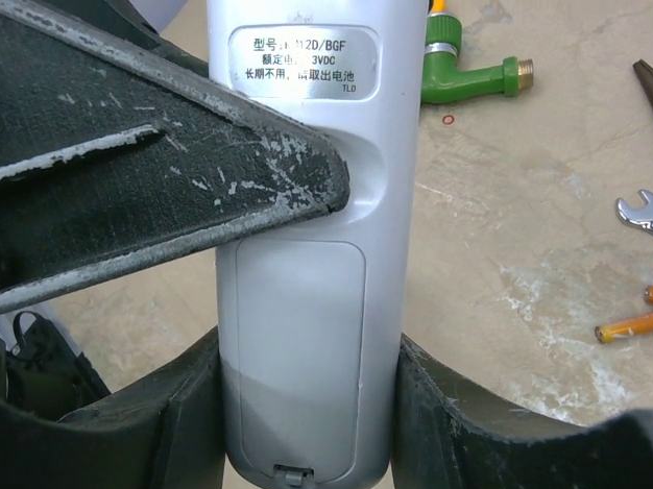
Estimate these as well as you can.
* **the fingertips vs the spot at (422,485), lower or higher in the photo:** higher
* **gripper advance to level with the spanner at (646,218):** 5.0 inches
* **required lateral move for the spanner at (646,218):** right
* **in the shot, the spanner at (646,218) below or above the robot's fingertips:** above
